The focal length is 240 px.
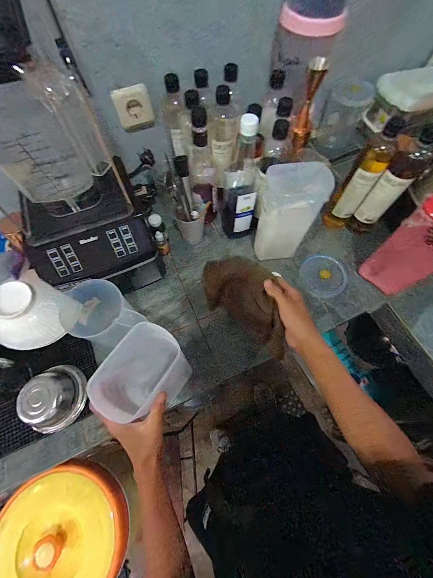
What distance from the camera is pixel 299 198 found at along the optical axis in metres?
0.506

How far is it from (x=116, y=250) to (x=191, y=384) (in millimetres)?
322

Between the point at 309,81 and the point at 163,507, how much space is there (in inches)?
33.15

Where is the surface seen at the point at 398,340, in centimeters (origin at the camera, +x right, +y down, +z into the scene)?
(46.7, 13.3, 61.5)

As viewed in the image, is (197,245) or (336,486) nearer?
(336,486)

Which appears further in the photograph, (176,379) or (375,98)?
(375,98)

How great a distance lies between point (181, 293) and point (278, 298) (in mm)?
283

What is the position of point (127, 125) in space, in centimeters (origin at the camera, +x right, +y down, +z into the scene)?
(-21.6, -39.4, 57.6)

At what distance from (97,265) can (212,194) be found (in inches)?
13.51

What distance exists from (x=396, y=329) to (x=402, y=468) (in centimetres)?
36.7

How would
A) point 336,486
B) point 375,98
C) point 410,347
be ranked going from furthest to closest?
point 375,98 > point 410,347 > point 336,486

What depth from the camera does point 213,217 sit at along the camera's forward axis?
2.180 feet

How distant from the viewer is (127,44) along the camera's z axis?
477 mm

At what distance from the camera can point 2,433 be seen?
21.97 inches

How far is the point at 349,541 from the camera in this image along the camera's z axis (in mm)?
368

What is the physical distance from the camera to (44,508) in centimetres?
55.3

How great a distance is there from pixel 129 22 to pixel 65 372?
703 mm

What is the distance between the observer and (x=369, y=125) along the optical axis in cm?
80.4

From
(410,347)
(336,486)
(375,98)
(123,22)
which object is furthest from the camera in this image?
(375,98)

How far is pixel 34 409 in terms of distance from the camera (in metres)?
0.449

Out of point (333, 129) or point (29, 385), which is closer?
point (29, 385)

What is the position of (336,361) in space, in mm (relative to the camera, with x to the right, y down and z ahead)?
(193, 117, 385)

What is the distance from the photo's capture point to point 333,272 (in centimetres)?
62.4
